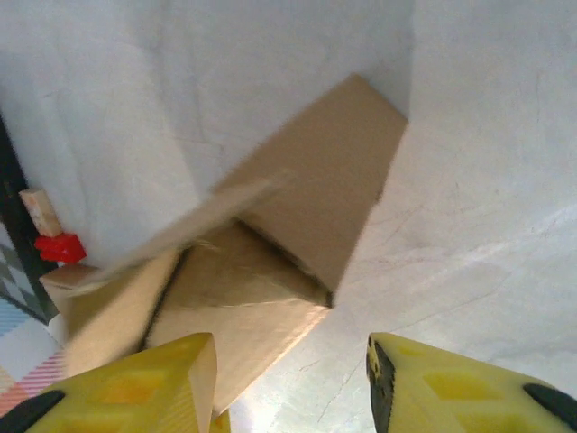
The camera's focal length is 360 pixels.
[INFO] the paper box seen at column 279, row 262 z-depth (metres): 0.101
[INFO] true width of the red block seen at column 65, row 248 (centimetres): 3.1
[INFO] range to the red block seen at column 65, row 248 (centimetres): 42.3
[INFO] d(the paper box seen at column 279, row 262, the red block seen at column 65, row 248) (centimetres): 41.5
